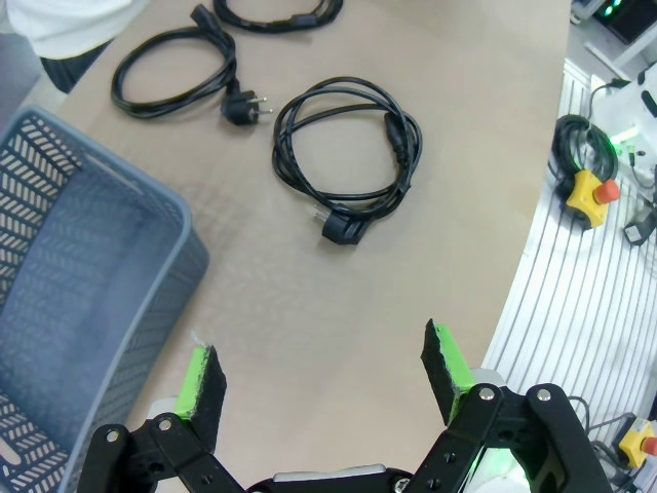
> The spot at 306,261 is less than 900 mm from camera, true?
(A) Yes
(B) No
(A) Yes
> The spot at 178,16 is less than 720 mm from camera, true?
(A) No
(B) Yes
(B) Yes
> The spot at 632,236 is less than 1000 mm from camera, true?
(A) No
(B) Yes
(B) Yes
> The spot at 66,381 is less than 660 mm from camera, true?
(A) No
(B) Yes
(B) Yes
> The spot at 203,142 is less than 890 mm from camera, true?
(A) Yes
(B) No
(A) Yes
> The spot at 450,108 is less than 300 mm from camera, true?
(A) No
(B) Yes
(A) No
